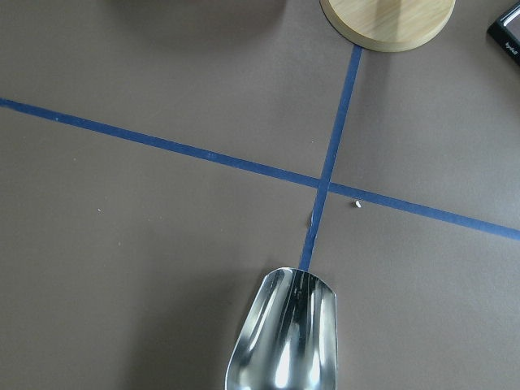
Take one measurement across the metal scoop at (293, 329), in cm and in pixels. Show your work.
True span ≈ 8.8 cm
Edges: (242, 329), (335, 329)
Apparent span = 335 - 242 = 93 px
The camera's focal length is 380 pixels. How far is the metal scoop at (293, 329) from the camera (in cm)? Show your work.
Depth = focal length × true span / apparent span = 380 × 8.8 / 93 = 36.0 cm
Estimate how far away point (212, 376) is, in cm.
36.0
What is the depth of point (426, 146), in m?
0.393
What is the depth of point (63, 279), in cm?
37.1
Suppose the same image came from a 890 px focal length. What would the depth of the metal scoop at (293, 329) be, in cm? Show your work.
Depth = focal length × true span / apparent span = 890 × 8.8 / 93 = 84.2 cm
